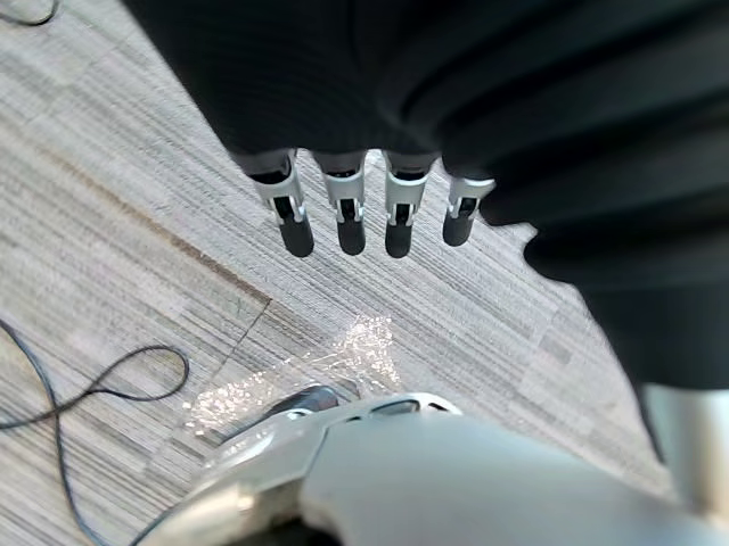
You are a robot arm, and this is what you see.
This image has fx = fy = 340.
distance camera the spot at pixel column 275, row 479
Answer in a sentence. The spot at pixel column 275, row 479 sits 98 mm from the camera.
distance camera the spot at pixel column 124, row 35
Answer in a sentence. The spot at pixel column 124, row 35 sits 536 mm from the camera.
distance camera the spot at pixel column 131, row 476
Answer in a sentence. The spot at pixel column 131, row 476 sits 476 mm from the camera.
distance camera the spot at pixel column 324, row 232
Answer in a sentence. The spot at pixel column 324, row 232 sits 550 mm from the camera.
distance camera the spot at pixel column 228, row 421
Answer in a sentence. The spot at pixel column 228, row 421 sits 502 mm from the camera.
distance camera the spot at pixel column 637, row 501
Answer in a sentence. The spot at pixel column 637, row 501 sits 70 mm from the camera.
